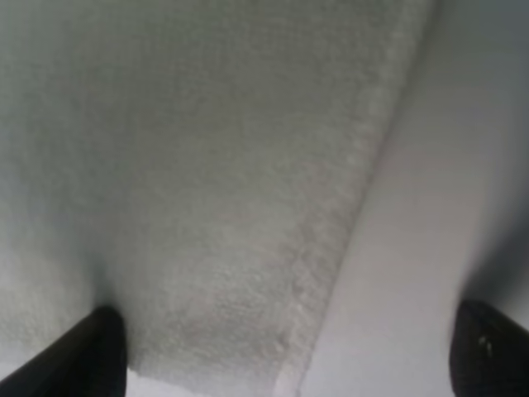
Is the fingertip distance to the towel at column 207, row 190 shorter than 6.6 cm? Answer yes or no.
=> yes
